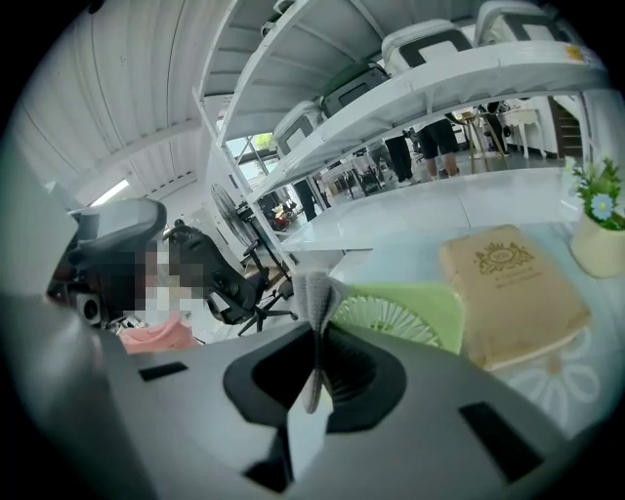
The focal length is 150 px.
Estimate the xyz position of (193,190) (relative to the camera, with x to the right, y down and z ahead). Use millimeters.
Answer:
(-3053, -1402, 2855)

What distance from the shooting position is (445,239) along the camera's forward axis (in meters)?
0.291

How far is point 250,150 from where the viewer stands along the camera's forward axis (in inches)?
157.49

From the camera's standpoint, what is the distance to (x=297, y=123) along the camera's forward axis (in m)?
0.554

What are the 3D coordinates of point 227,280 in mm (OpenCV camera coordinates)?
(-658, 240, 954)

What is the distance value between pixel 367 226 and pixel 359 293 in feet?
1.701

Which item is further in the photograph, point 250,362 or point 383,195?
point 383,195

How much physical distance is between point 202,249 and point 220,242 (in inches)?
103.00

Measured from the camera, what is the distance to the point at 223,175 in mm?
3323

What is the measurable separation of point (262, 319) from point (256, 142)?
16.903 feet

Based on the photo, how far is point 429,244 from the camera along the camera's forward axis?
0.312 meters

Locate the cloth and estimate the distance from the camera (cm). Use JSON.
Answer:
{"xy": [315, 292], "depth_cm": 10.0}

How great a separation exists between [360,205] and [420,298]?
3.055ft

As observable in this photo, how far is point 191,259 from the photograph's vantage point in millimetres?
794

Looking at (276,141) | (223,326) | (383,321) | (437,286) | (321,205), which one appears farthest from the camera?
(223,326)

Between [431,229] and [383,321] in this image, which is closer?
[383,321]

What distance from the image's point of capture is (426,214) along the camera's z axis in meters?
0.439

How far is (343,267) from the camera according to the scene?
1.289 m
